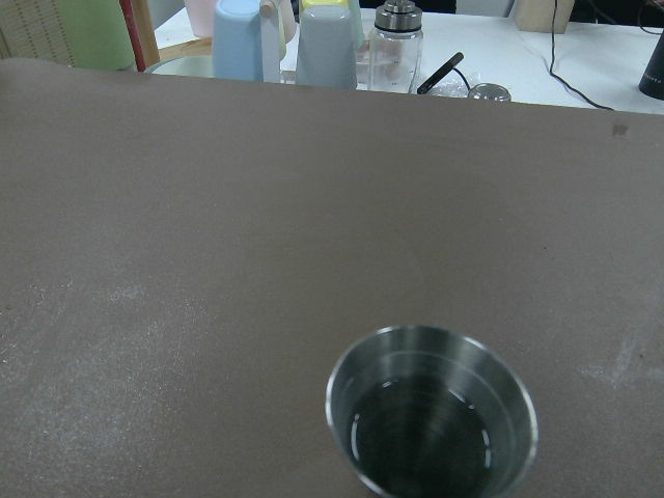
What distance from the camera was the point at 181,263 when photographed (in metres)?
0.311

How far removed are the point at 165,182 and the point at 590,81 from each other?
0.754m

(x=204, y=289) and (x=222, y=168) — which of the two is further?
(x=222, y=168)

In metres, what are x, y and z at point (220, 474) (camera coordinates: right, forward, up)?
(-0.049, 0.212, -0.098)

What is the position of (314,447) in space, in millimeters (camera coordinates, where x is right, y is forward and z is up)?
(-8, 222, -90)

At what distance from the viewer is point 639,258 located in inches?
12.75

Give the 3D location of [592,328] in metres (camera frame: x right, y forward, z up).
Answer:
(0.150, 0.278, -0.044)

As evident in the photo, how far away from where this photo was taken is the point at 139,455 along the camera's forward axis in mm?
217

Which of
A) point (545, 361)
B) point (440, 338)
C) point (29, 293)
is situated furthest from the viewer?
point (29, 293)

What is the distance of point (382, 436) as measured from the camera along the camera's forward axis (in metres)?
0.134

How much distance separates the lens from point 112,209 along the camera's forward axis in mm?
351

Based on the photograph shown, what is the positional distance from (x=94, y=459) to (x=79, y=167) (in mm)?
258

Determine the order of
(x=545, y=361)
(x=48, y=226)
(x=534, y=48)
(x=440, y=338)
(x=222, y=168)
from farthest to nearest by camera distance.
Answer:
(x=534, y=48) > (x=222, y=168) > (x=48, y=226) > (x=545, y=361) > (x=440, y=338)

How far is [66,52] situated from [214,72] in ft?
0.580

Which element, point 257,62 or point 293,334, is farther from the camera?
point 257,62

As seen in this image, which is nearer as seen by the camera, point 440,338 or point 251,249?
point 440,338

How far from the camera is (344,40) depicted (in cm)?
53.2

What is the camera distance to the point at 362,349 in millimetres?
123

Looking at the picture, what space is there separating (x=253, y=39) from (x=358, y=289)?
0.363 m

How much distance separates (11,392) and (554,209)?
36.4 centimetres

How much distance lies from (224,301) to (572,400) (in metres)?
0.196

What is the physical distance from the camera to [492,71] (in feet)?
2.760

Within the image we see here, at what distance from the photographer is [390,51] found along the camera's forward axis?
533mm
